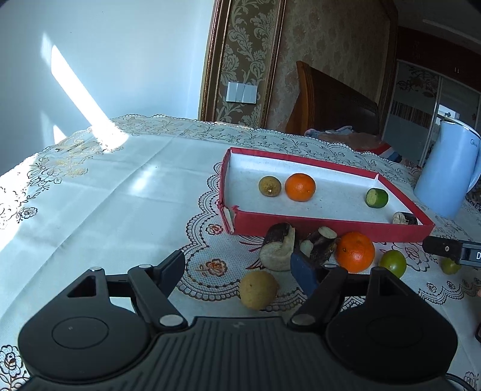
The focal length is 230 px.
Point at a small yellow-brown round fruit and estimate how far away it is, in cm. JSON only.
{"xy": [269, 185], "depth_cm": 29.5}
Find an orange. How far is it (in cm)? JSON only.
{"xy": [299, 186], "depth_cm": 29.5}
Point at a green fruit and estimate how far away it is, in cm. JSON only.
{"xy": [393, 260], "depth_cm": 18.6}
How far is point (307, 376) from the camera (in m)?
0.04
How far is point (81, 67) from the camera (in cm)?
53.6
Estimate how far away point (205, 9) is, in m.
0.65
